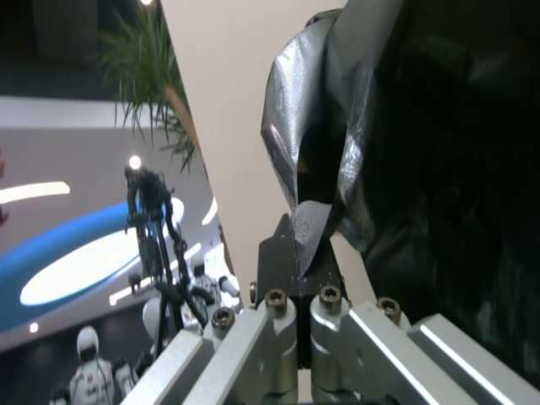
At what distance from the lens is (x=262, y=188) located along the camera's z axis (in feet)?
2.01

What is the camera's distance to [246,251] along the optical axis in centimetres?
69.3

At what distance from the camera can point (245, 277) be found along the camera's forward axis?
69.6cm

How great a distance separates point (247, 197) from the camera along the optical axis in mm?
676

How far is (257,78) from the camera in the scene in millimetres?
596

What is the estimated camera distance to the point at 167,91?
147.6cm
